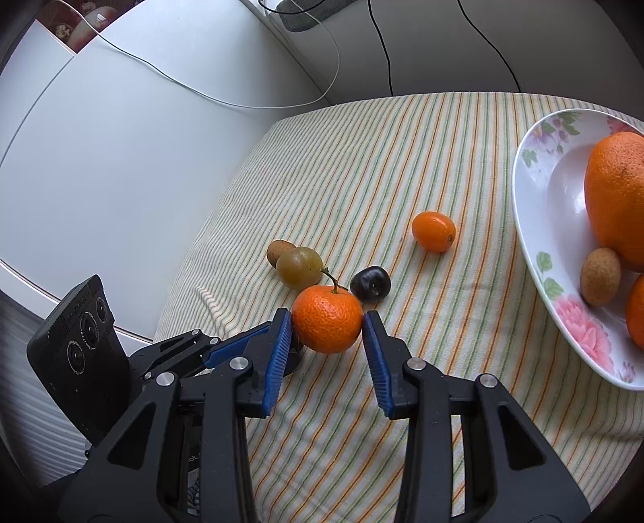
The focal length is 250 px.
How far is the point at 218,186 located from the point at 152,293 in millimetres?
213

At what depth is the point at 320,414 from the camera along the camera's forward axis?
130mm

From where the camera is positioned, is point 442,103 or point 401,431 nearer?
point 401,431

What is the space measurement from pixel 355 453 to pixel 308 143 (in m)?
0.318

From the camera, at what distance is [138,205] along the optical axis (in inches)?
11.46

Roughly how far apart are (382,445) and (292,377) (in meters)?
0.078

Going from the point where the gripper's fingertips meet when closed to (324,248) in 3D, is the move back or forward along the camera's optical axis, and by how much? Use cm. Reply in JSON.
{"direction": "forward", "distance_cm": 6.8}

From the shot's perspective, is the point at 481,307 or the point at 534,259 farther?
the point at 481,307

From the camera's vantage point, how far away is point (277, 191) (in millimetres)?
281

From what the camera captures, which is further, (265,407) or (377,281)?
(377,281)

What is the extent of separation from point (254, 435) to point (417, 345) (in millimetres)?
137

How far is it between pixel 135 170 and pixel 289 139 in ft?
0.793

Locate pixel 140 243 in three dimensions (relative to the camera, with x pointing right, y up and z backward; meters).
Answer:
(-0.281, 0.017, -0.305)

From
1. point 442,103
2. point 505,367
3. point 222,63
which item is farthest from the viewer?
point 222,63

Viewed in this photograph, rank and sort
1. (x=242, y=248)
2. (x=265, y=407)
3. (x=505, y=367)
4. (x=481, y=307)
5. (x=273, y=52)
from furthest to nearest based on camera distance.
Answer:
1. (x=273, y=52)
2. (x=242, y=248)
3. (x=481, y=307)
4. (x=505, y=367)
5. (x=265, y=407)

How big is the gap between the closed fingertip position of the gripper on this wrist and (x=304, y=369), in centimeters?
4.9

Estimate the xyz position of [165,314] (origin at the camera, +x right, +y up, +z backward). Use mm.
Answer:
(-242, -93, -315)

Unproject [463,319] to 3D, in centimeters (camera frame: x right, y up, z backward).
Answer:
(7.6, -3.5, -11.5)

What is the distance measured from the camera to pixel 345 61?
37.1cm

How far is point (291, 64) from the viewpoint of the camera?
0.411 meters

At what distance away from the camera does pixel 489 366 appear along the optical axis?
0.094 metres

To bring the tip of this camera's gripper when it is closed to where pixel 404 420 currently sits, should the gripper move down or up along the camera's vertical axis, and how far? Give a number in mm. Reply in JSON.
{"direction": "down", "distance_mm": 52}

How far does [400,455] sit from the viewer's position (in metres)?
0.093

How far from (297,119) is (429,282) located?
0.335m

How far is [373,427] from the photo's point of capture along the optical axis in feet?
0.362

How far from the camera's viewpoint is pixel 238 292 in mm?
230

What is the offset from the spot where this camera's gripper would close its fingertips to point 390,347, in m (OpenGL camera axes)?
(0.025, 0.000, 0.041)
